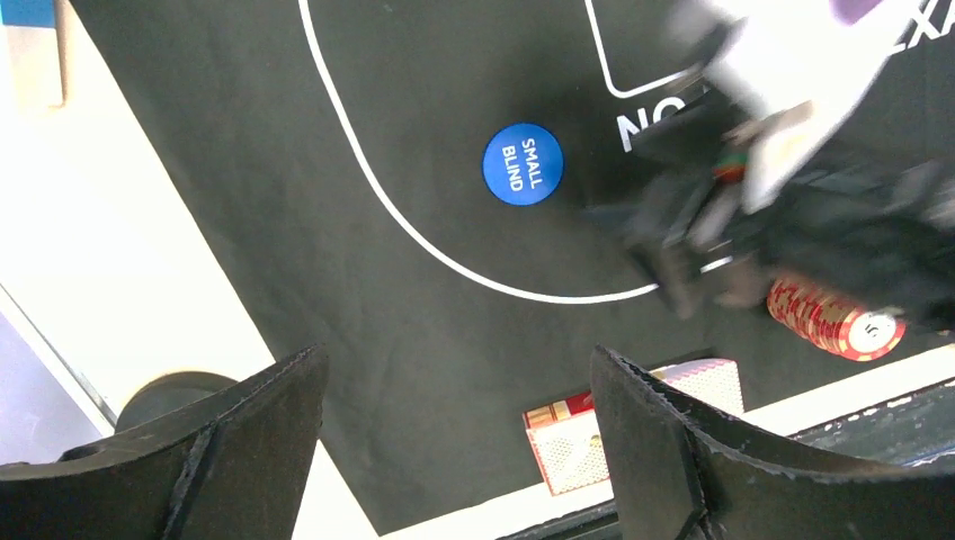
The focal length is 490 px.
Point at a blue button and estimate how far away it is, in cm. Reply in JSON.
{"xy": [521, 154], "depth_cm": 29.1}
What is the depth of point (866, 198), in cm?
15.8
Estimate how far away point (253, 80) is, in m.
0.269
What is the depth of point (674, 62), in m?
0.281
